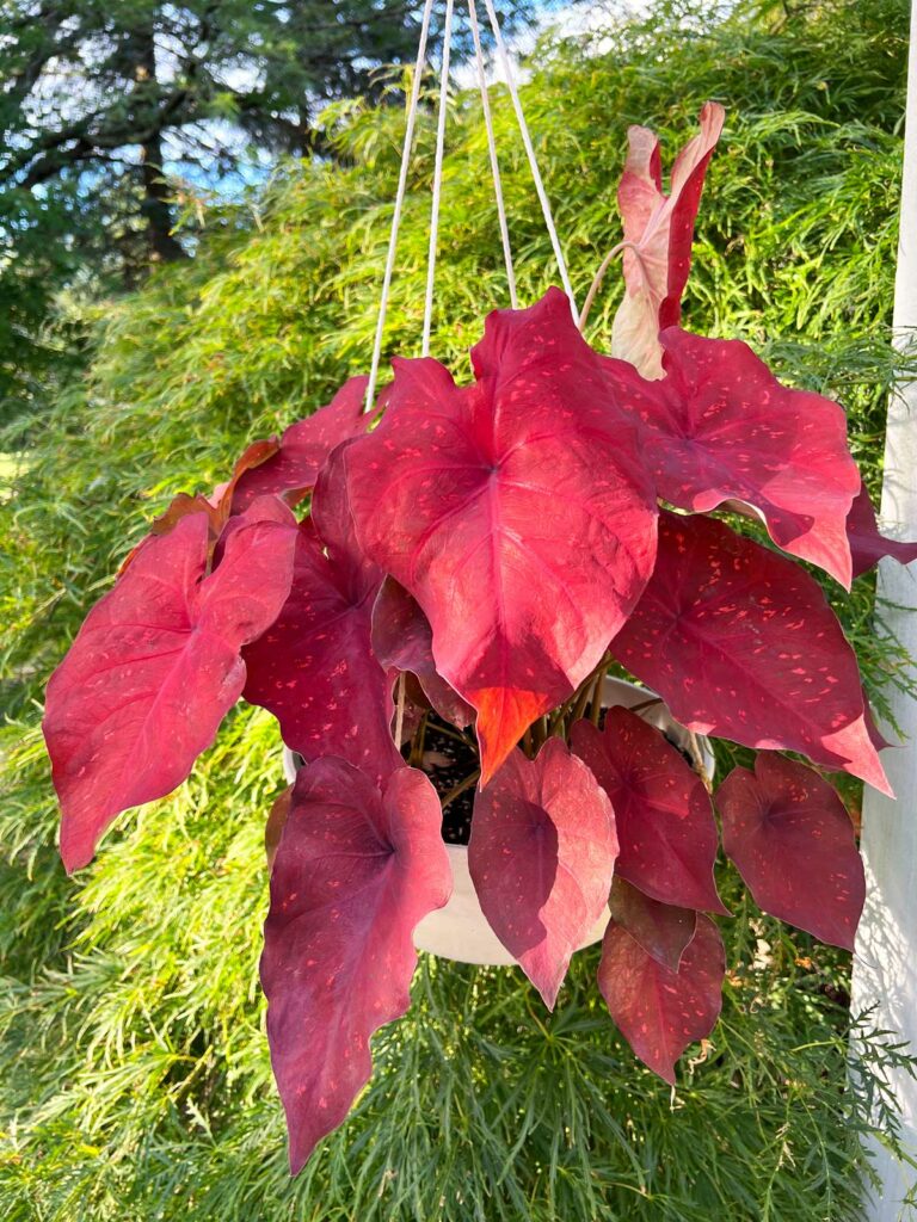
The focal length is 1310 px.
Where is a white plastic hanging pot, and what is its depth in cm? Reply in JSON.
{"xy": [463, 906], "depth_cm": 78.2}
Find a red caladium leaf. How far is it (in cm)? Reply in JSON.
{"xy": [490, 510], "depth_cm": 62.5}
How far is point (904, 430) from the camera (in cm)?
100.3
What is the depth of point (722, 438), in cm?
70.9
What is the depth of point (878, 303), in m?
1.079
